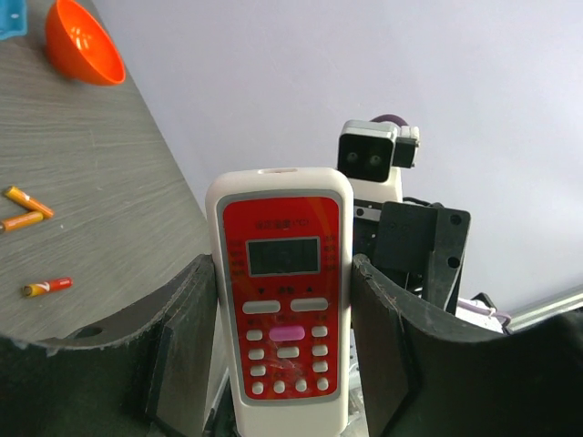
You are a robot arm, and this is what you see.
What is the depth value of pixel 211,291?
Its depth is about 5.1 inches.
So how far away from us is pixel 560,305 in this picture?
I'd estimate 30.8 inches.
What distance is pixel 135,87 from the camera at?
It's 26.7 inches away.
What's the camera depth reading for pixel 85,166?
Somewhere near 17.1 inches.
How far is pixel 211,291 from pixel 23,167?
Best guess: 12.8 inches.
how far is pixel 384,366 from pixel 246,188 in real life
My estimate is 2.8 inches.
